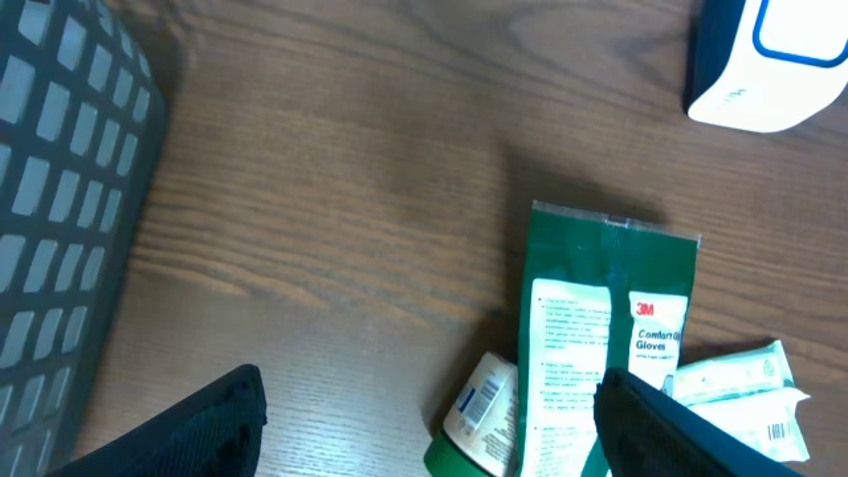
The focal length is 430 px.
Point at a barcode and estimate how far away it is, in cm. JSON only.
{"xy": [481, 403], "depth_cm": 26.0}
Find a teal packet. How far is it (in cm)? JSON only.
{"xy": [607, 284], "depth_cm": 25.7}
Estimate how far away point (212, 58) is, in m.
0.332
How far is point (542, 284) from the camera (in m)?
0.242
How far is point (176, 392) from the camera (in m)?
0.299
